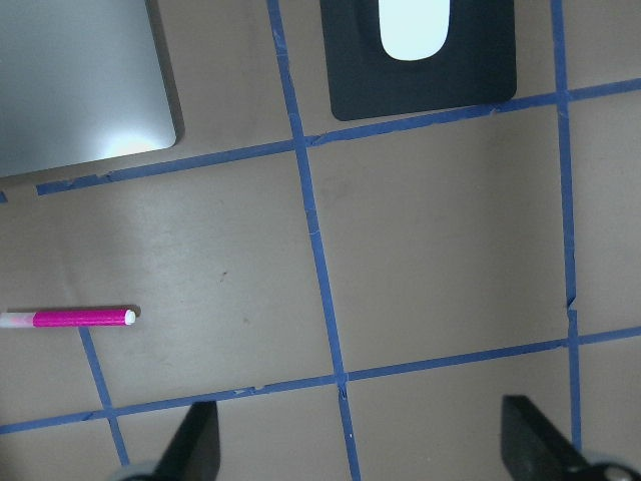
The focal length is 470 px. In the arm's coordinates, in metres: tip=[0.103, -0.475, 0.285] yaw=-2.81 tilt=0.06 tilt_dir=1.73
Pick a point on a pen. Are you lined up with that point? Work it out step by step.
Pen: pixel (70, 319)
Going straight down, the gripper lands at: (338, 249)
Gap right in the image ≈ -0.263 m
Gap up in the image ≈ -0.063 m
Image right, in the arm's axes = (cos(yaw), sin(yaw)) = (cos(-2.81), sin(-2.81)) = (-0.946, -0.326)
Image up, in the arm's axes = (-sin(yaw), cos(yaw)) = (0.326, -0.946)
Move = gap right * image right + gap up * image up = -0.263 * (-0.946, -0.326) + (-0.063) * (0.326, -0.946) = (0.228, 0.145) m
Goal = tip + move = (0.103, -0.475) + (0.228, 0.145) = (0.331, -0.330) m
Distance to move = sqrt(0.228^2 + 0.145^2) = 0.270 m
Lined up (within 0.02 m)? 0.270 >= 0.02, so no
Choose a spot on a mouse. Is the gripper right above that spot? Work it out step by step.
Mouse: pixel (413, 28)
Going straight down, the gripper lands at: (338, 249)
Gap right in the image ≈ 0.064 m
Gap up in the image ≈ 0.189 m
Image right, in the arm's axes = (cos(yaw), sin(yaw)) = (cos(-2.81), sin(-2.81)) = (-0.946, -0.326)
Image up, in the arm's axes = (-sin(yaw), cos(yaw)) = (0.326, -0.946)
Move = gap right * image right + gap up * image up = 0.064 * (-0.946, -0.326) + 0.189 * (0.326, -0.946) = (0.001, -0.200) m
Goal = tip + move = (0.103, -0.475) + (0.001, -0.200) = (0.104, -0.675) m
Distance to move = sqrt(0.001^2 + (-0.200)^2) = 0.200 m
Lined up (within 0.02 m)? 0.200 >= 0.02, so no
